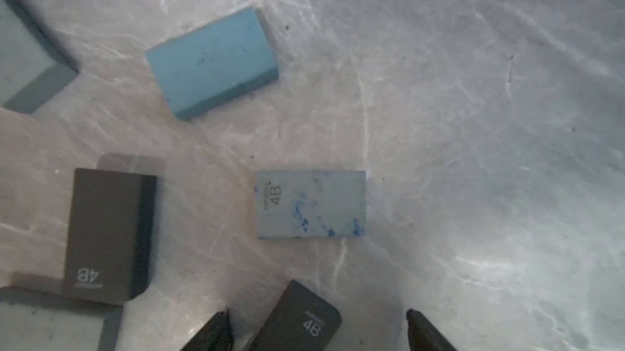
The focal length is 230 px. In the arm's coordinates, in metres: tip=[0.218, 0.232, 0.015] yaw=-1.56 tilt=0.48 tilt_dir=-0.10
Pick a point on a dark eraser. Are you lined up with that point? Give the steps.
Dark eraser: at (285, 345)
Where the gripper would land: (320, 325)
Error right in the picture ≈ -0.014 m
Error up in the picture ≈ -0.005 m
Picture right, in the arm's axes = (cos(yaw), sin(yaw)) = (cos(-1.56), sin(-1.56)) = (0.011, -1.000)
Picture up, in the arm's axes = (-sin(yaw), cos(yaw)) = (1.000, 0.011)
Move = error right · picture right + error up · picture up = -0.014 · (0.011, -1.000) + (-0.005) · (1.000, 0.011) = (-0.005, 0.014) m
Target = tip + move = (0.218, 0.232) + (-0.005, 0.014) = (0.213, 0.246) m
Distance to move = √((-0.005)² + 0.014²) = 0.015 m
Lined up (within 0.02 m)? 0.015 < 0.02, so yes
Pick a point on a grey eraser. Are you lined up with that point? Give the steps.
Grey eraser: at (47, 341)
Where the gripper would land: (320, 325)
Error right in the picture ≈ -0.099 m
Error up in the picture ≈ 0.000 m
Picture right, in the arm's axes = (cos(yaw), sin(yaw)) = (cos(-1.56), sin(-1.56)) = (0.011, -1.000)
Picture up, in the arm's axes = (-sin(yaw), cos(yaw)) = (1.000, 0.011)
Move = error right · picture right + error up · picture up = -0.099 · (0.011, -1.000) + 0.000 · (1.000, 0.011) = (-0.001, 0.099) m
Target = tip + move = (0.218, 0.232) + (-0.001, 0.099) = (0.217, 0.331) m
Distance to move = √((-0.001)² + 0.099²) = 0.099 m
Lined up (within 0.02 m)? 0.099 ≥ 0.02, so no
